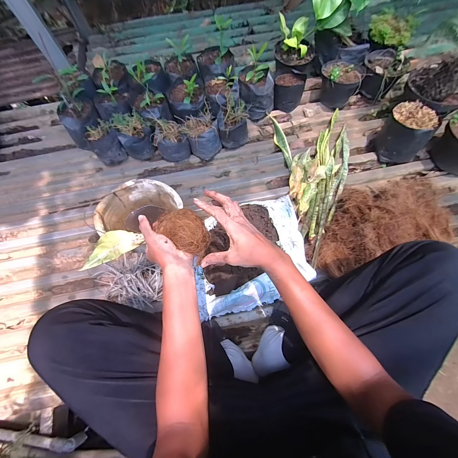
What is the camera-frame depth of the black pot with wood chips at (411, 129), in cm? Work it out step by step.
Opposite edges: (421, 102), (382, 163)
Actual span across the view ≈ 27.3 cm
Apparent span = √((421 − 382)² + (163 − 102)²) = 72 px
Focal length ≈ 230 px
Distance from the camera = focal length × actual span ÷ apparent span = 230 × 27.3 ÷ 72 = 87.2 cm
